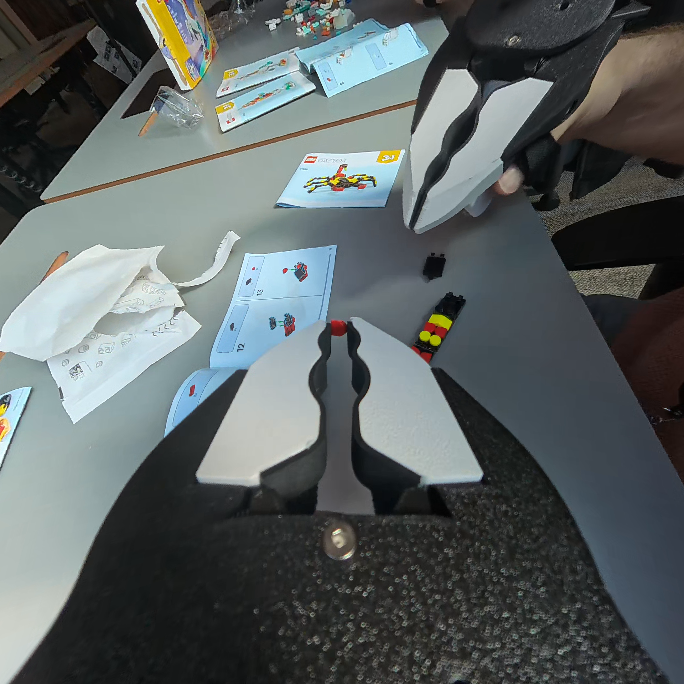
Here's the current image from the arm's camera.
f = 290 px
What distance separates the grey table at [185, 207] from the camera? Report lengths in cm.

40.1

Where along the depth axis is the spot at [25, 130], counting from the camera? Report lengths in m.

1.692

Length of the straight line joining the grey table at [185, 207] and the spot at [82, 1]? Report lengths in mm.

4166

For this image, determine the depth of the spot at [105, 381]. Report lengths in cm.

26.8

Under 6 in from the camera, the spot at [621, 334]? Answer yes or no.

No.

